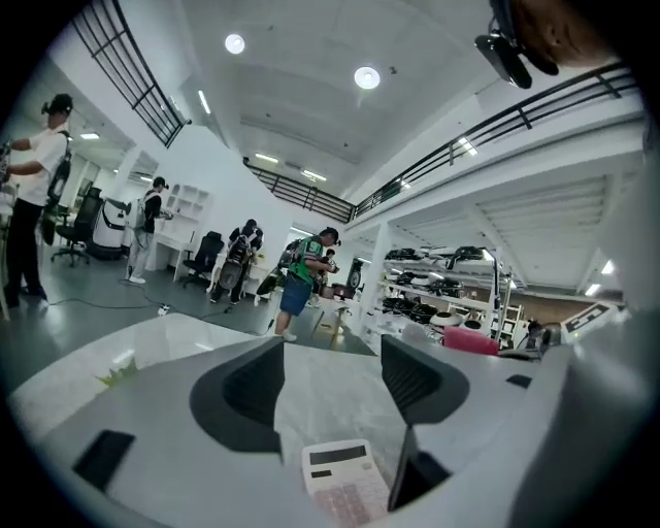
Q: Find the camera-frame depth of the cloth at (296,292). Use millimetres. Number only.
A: 1743
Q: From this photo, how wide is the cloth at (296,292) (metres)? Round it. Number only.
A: 0.29
